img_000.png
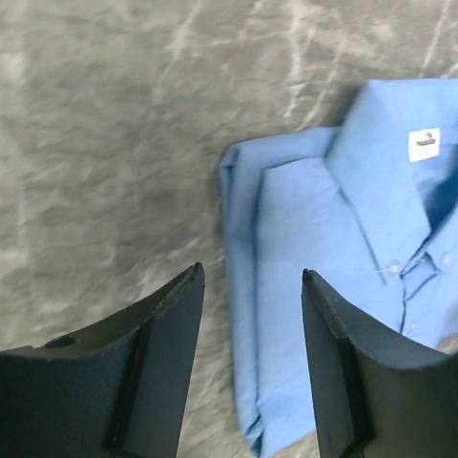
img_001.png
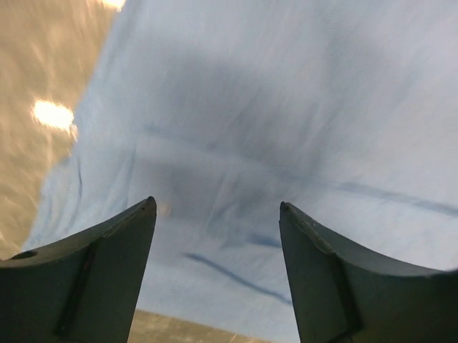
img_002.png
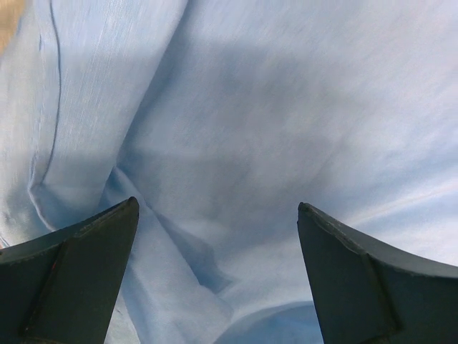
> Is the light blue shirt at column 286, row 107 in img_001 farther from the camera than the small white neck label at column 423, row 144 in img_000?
no
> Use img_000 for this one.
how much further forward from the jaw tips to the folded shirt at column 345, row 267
1.7 in
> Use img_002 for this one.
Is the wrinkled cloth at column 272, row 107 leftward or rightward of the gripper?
right
